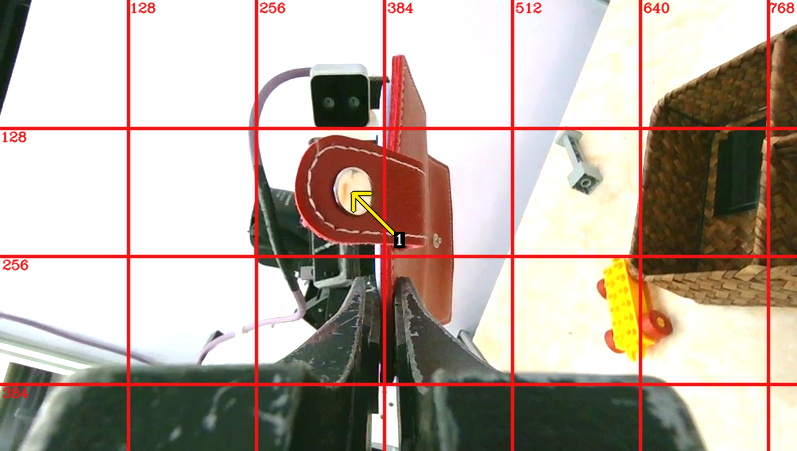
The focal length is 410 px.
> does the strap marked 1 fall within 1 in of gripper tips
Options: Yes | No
No
